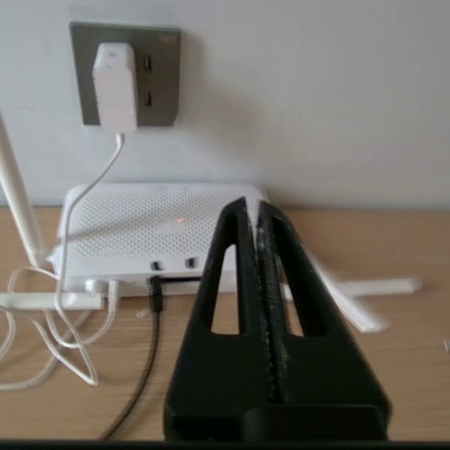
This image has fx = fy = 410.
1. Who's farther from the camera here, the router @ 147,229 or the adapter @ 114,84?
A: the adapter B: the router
B
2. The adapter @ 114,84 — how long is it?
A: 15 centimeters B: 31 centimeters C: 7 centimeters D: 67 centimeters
C
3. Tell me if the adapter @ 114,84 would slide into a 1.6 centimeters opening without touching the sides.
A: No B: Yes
A
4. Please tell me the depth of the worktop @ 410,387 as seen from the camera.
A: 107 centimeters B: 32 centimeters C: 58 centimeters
B
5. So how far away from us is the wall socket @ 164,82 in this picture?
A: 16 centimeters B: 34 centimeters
B
